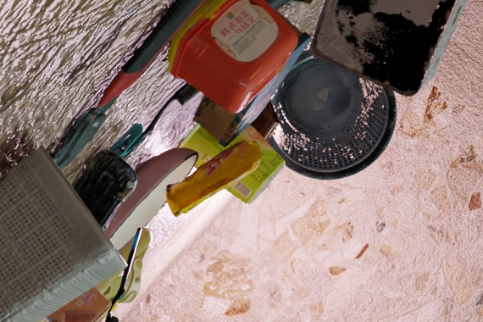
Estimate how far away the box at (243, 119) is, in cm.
90.5
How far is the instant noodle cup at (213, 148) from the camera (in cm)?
106.6
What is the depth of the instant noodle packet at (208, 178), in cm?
93.5
